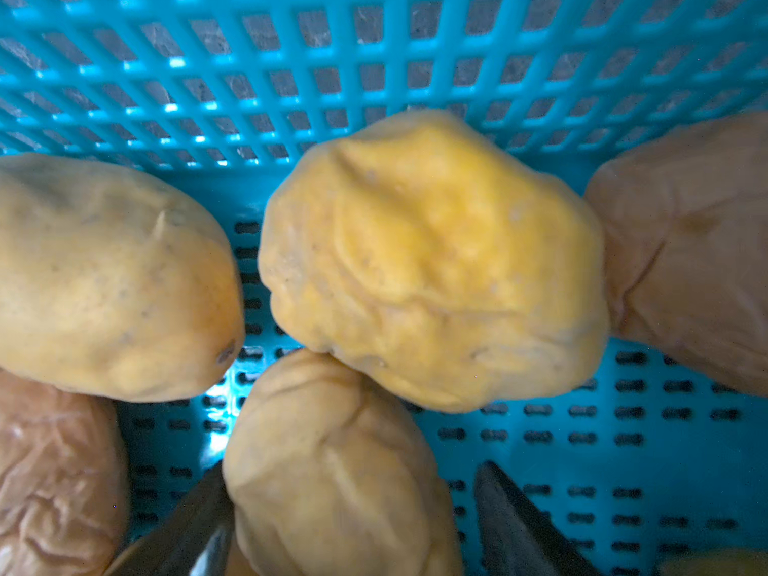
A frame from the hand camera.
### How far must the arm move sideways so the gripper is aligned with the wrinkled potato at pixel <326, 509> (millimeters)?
Left 8 millimeters.

